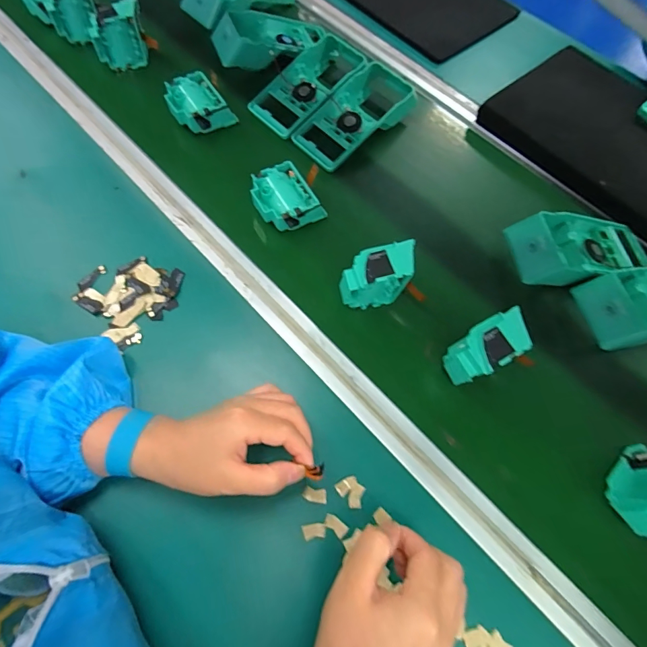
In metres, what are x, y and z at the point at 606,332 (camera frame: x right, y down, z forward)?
(0.308, 0.006, 0.454)

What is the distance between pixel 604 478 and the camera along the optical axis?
0.43 m

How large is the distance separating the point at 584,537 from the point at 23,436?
499 millimetres

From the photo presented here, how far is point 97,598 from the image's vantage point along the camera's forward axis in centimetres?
26.9

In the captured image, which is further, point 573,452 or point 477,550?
point 573,452

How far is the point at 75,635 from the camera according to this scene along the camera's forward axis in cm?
24.3

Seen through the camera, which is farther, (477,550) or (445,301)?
(445,301)

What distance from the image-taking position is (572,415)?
1.482 feet

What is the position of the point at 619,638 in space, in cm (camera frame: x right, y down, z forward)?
(24.8, 26.3, 37.7)

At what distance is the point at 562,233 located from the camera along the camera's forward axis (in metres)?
0.51

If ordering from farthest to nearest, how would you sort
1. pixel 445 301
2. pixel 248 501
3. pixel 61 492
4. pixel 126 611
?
pixel 445 301, pixel 248 501, pixel 61 492, pixel 126 611

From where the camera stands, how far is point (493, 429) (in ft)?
1.42

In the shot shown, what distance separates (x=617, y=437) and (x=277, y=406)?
1.189 feet

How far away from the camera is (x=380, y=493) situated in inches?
15.23

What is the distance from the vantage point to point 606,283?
456mm

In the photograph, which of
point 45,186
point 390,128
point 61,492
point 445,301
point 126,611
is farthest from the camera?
point 45,186

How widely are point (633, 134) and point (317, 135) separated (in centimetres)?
47.2

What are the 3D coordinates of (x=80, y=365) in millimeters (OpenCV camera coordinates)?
(-209, 35, 335)

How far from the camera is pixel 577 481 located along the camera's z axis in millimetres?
428

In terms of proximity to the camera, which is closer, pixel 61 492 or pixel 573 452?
pixel 61 492

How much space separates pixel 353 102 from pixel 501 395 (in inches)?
17.43

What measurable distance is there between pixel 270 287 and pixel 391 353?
0.15 metres

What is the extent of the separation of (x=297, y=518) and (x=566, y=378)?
0.33m
